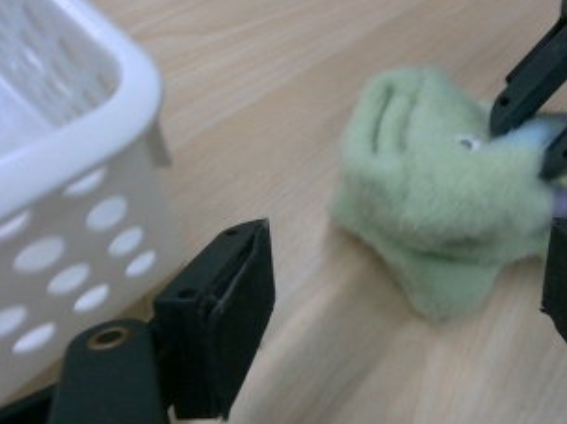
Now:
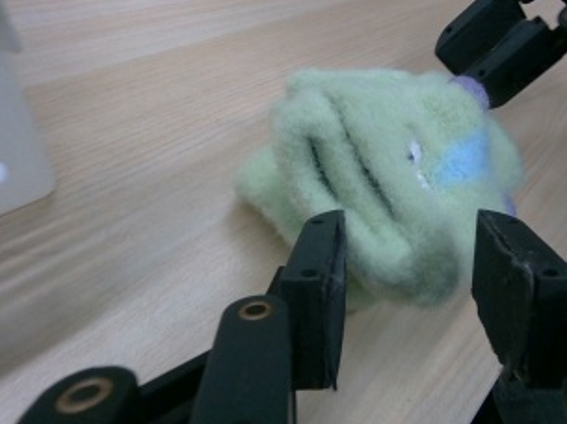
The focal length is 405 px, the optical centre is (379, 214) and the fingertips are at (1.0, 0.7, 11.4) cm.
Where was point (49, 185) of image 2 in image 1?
[181, 255]
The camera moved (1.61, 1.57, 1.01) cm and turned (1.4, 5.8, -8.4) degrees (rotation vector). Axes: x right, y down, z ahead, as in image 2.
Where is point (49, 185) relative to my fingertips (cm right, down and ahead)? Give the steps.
In image 1: (181, 255)
Lens distortion: small
With the camera's turn undone = (181, 255) rotated by (-1.4, -5.8, 8.4) degrees = (122, 233)
Disparity in x = 122 - 49 = 73 px
Pixels from centre = 122 - 379 = -257 px
Depth = (focal length × move right - pixels from centre × move ahead) / disparity = (405 × 1.61 - (-257) × 1.01) / 73 = (652.05 - (-259.57)) / 73 = 911.62 / 73 = 12.5 cm
Right of the camera = (x - centre x) × depth / focal length = (49 - 379) × 12.5 / 405 = -10.2 cm
Down from the camera = (y - centre y) × depth / focal length = (185 - 214) × 12.5 / 405 = -0.9 cm
Offset = (right, down, depth) - fingertips = (-10.2, -0.9, 12.5) - (1.0, 0.7, 11.4) = (-11.2, -1.6, 1.1) cm
If I closed now, would that point be between the fingertips? no
